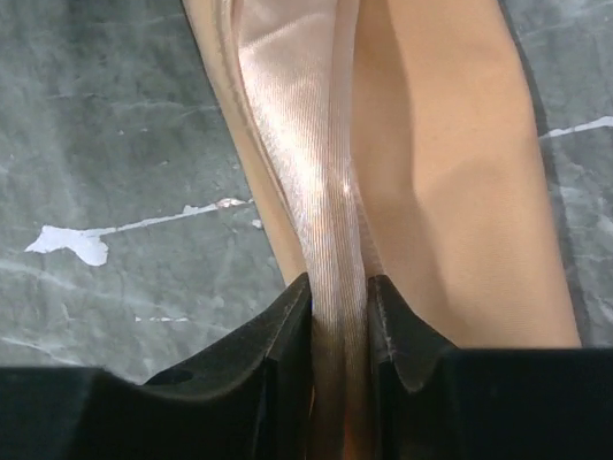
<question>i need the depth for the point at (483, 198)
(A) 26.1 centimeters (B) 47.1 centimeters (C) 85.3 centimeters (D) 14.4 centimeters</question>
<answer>D</answer>
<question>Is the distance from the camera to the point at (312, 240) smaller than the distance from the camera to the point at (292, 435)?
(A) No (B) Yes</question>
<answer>A</answer>
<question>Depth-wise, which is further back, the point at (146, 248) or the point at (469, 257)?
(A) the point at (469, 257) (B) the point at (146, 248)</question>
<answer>B</answer>
